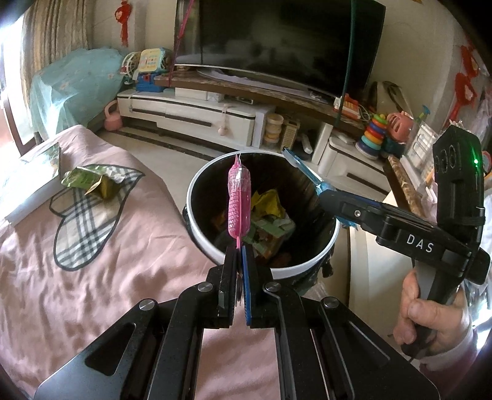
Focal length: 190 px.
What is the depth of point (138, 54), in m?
0.99
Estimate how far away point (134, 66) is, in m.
1.04
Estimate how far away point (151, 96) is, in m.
1.05
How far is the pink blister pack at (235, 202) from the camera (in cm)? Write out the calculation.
True size ≈ 1.6 cm
Edge pixels: (228, 202), (250, 202)
Apparent size = 250 − 228 = 22 px
Depth = focal length × true size / apparent size = 190 × 1.6 / 22 = 13.8 cm
